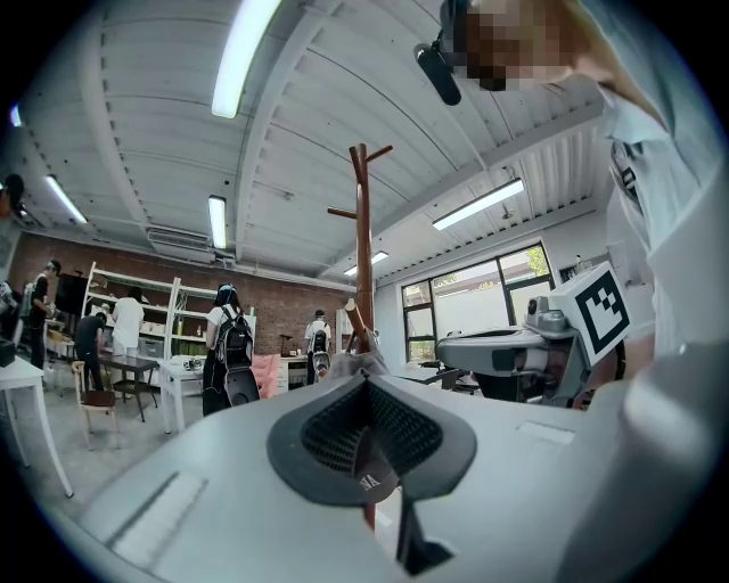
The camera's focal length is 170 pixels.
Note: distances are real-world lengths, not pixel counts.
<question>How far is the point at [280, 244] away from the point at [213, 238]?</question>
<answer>The distance is about 1244 mm.</answer>
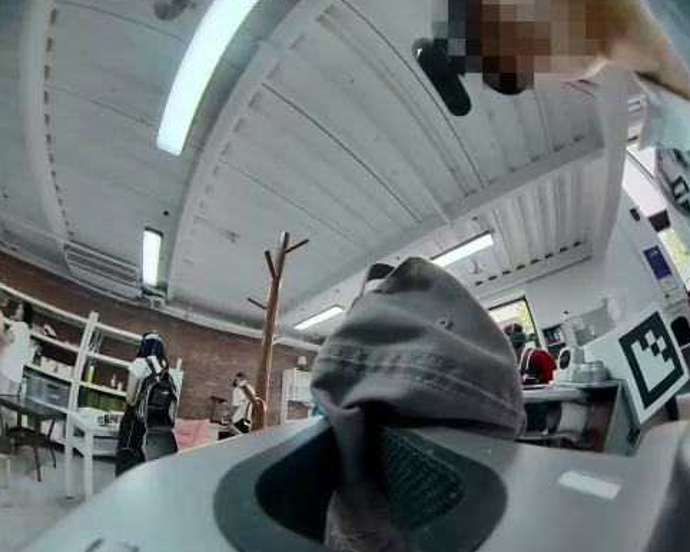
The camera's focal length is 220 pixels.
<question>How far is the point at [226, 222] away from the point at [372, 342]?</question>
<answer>The distance is about 2585 mm.</answer>
